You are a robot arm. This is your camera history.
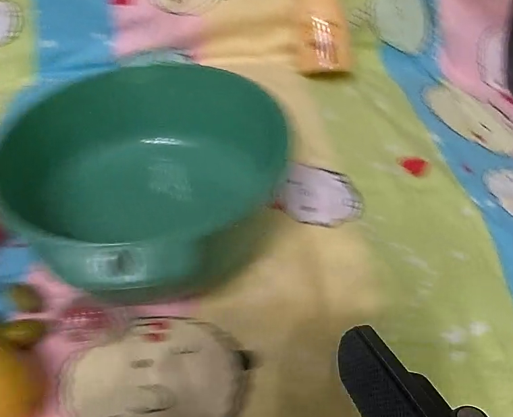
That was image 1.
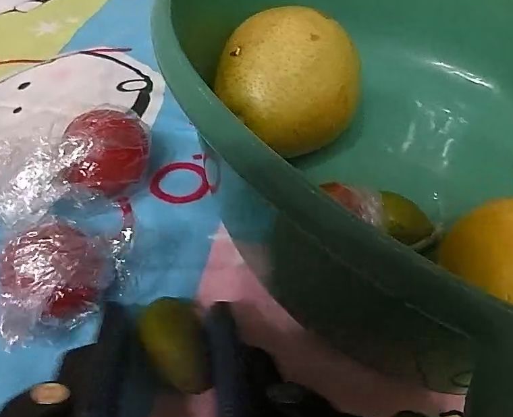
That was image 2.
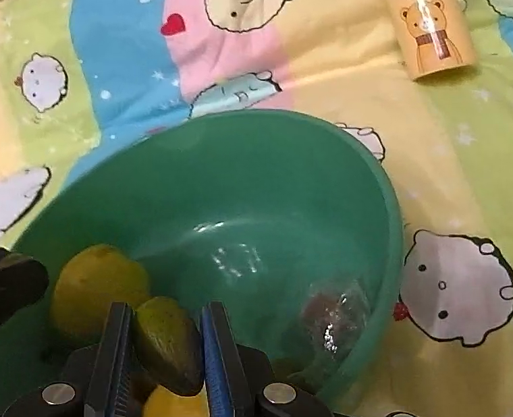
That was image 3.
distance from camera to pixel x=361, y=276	20.4 cm
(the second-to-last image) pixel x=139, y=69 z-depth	20.1 cm
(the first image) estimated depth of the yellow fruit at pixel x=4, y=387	17.0 cm
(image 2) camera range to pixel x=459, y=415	11.0 cm
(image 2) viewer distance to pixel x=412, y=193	16.4 cm
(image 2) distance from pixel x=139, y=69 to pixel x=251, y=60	9.1 cm
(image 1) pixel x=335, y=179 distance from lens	35.2 cm
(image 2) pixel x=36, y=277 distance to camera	10.4 cm
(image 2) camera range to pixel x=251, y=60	13.5 cm
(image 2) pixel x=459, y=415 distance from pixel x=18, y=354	14.2 cm
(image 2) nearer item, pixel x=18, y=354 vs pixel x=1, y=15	Pixel x=18, y=354
